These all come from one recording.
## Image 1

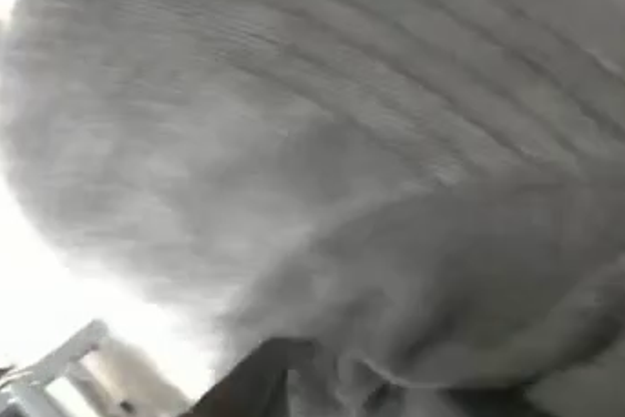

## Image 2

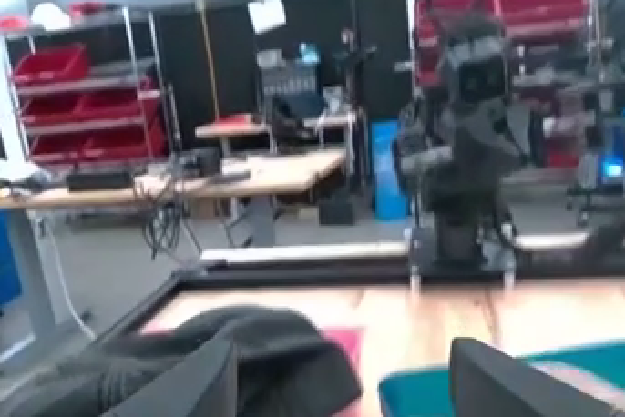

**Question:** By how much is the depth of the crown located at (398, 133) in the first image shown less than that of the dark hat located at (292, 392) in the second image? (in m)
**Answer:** 0.215

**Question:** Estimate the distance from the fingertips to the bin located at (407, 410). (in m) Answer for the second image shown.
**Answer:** 0.281

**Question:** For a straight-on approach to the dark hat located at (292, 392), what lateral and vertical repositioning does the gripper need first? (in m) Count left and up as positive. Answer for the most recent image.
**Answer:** [0.011, -0.107]

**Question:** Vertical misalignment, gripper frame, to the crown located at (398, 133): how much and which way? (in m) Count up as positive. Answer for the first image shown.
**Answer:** 0.044

